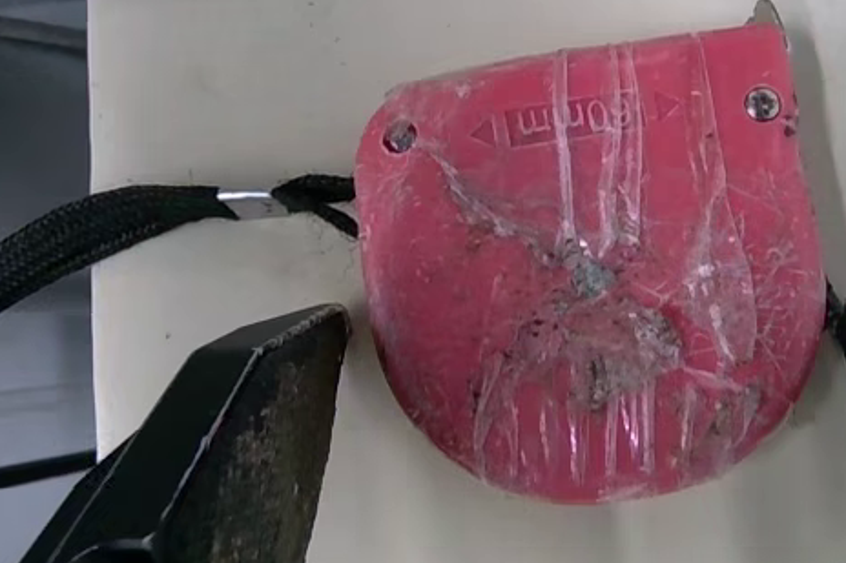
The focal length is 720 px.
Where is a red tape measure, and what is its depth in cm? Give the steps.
Position in the image: (589, 312)
Edge pixels: (373, 326), (815, 222)
Apparent span = √((815 − 373)² + (326 − 222)²) = 454 px
Real span ≈ 5.7 cm
Distance from the camera = focal length × real span / apparent span = 720 × 5.7 / 454 = 9.0 cm
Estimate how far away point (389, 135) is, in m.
0.093
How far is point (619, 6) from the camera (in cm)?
10.8
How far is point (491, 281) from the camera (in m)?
0.088
